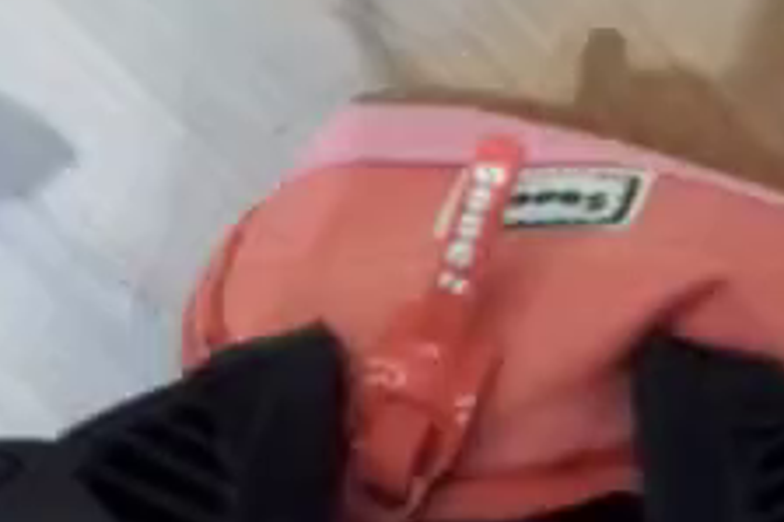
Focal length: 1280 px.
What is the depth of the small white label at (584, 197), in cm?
23.1
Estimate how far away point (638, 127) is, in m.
0.256
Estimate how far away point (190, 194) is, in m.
0.293
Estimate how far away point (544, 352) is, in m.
0.209
